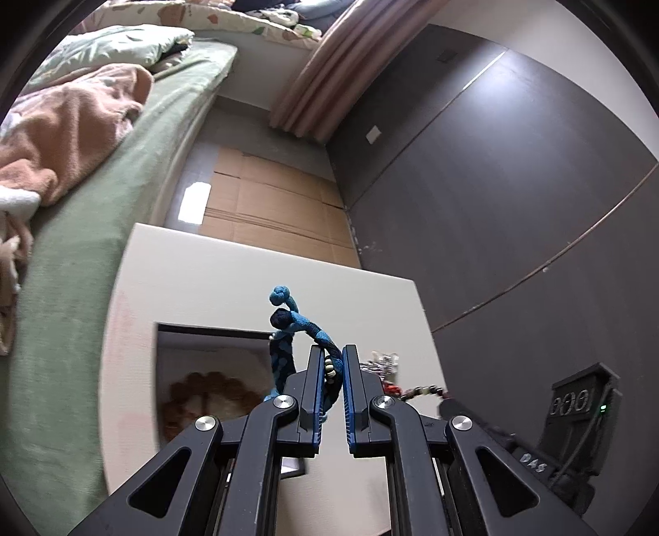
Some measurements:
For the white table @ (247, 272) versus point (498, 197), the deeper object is point (498, 197).
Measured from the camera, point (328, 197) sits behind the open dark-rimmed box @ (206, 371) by 108.0 cm.
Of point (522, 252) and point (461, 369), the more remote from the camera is point (461, 369).
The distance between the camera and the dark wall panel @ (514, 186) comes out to 55.9 cm.
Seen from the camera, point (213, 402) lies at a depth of 17.4 cm.
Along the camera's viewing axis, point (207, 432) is 6.2 cm out.
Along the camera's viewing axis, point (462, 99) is 69.5 cm out.
